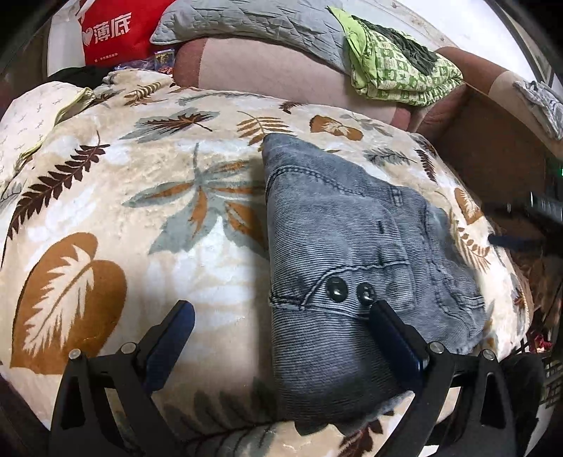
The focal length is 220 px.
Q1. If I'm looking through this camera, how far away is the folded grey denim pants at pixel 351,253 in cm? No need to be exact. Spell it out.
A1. twelve centimetres

